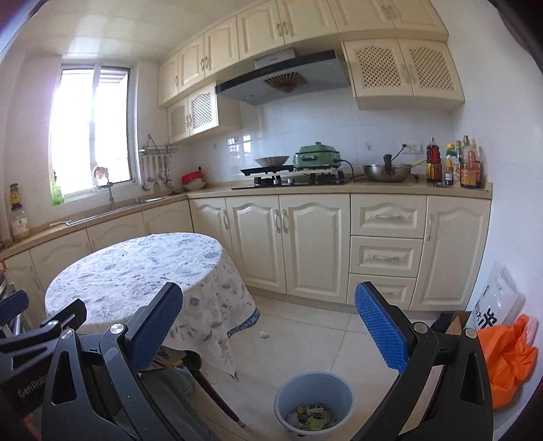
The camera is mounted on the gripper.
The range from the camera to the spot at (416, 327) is 67 mm.
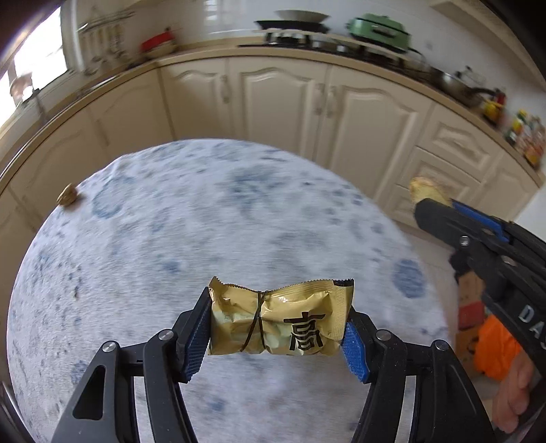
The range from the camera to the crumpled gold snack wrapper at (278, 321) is 94 mm.
